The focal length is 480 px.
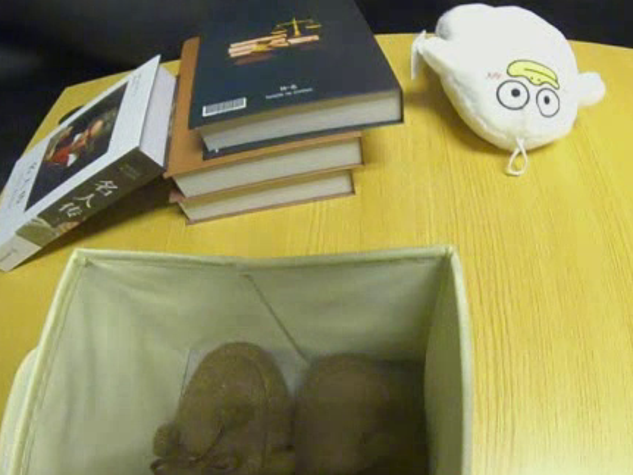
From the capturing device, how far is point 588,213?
39.8 cm

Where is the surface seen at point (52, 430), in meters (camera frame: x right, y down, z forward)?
(-0.123, 0.097, 0.182)

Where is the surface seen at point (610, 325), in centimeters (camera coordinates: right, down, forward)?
(23.6, 7.1, 33.0)

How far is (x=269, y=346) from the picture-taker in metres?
0.29

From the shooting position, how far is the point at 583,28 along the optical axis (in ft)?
2.19

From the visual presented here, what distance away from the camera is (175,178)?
397 mm

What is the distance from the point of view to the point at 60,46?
2.191 feet

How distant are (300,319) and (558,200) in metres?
0.30

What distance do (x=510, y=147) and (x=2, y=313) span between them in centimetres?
55.1

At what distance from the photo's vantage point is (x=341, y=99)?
0.36 metres

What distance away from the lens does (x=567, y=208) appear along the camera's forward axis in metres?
0.41

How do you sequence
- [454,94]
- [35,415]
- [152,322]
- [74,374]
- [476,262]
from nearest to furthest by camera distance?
[35,415] → [74,374] → [152,322] → [476,262] → [454,94]

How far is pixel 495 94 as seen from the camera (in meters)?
0.40

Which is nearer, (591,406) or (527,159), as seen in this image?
(591,406)

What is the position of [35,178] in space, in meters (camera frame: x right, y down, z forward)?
(-0.300, -0.084, 0.459)

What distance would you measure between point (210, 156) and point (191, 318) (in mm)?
177

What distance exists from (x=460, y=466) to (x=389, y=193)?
1.091ft

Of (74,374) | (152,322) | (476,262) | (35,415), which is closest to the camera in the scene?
(35,415)

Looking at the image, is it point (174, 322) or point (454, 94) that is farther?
point (454, 94)

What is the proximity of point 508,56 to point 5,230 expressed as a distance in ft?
1.76

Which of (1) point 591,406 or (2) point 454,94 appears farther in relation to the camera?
(2) point 454,94

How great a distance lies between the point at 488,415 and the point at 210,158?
0.31m

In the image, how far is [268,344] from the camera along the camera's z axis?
0.29 m
